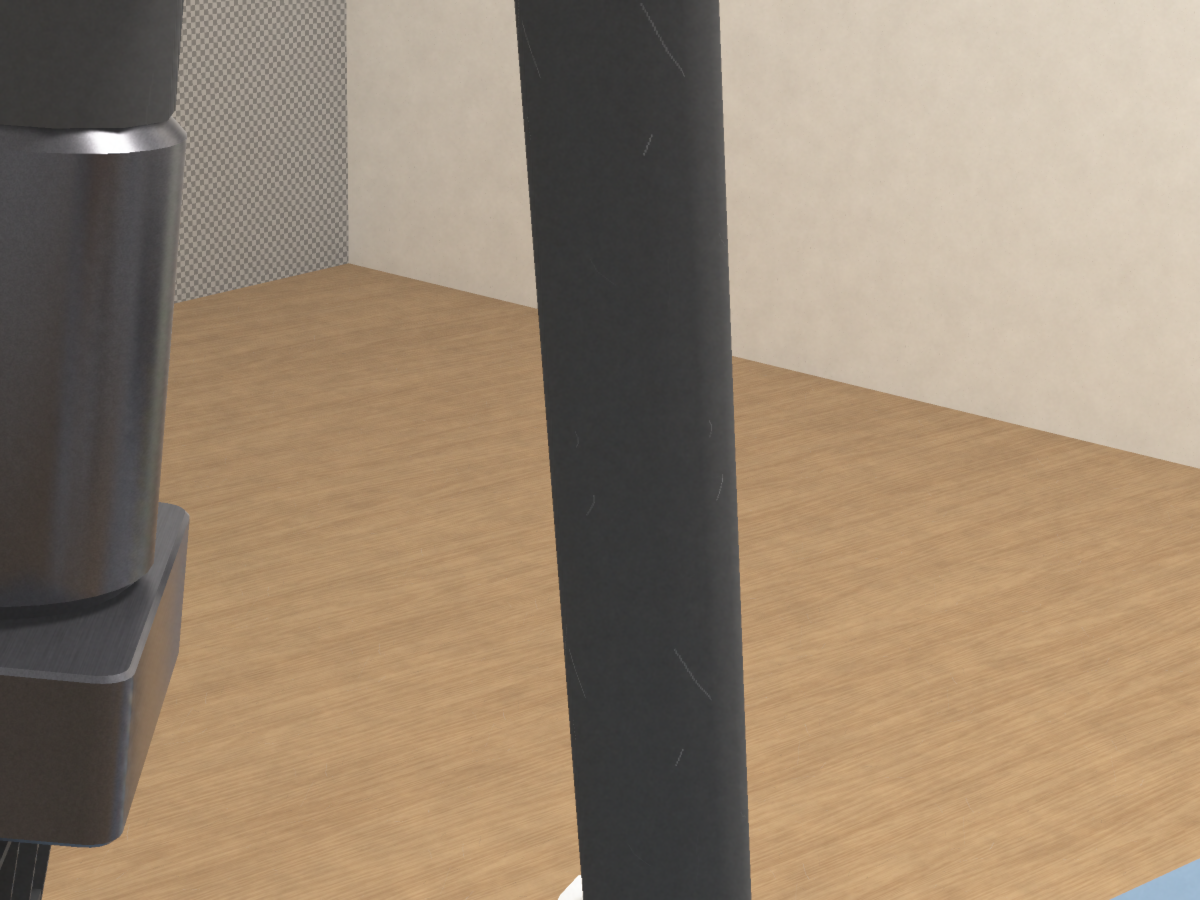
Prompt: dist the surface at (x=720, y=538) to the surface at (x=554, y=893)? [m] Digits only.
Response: 2.05

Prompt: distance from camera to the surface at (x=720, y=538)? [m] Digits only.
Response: 0.66

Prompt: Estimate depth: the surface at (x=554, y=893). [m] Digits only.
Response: 2.67

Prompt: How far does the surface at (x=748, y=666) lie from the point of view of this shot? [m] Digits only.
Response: 3.27

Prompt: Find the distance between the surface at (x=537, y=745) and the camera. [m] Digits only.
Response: 3.02

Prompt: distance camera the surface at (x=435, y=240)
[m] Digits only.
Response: 5.12

